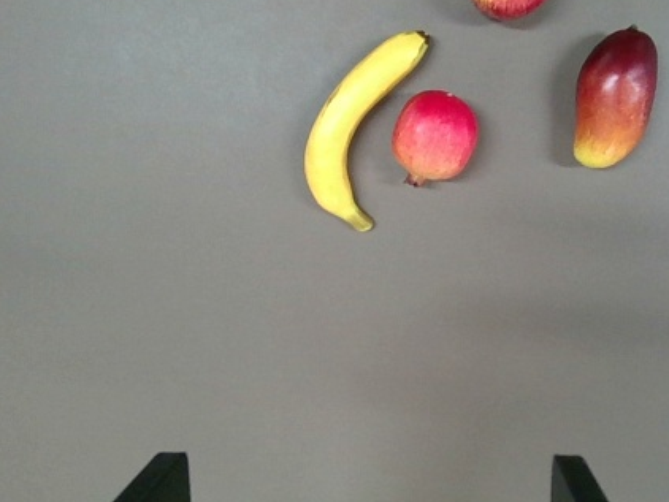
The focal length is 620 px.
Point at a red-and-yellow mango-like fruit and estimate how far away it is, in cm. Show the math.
Location: (617, 81)
Edge pixels: (608, 167), (622, 30)
Apparent span = √((622 − 608)² + (167 − 30)²) = 138 px
Actual span ≈ 11.7 cm
Depth = focal length × actual span / apparent span = 620 × 11.7 / 138 = 52.6 cm
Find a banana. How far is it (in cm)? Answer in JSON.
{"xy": [398, 54], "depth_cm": 54.4}
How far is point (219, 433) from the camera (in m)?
0.668
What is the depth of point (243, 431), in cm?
66.6
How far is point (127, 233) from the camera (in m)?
0.623
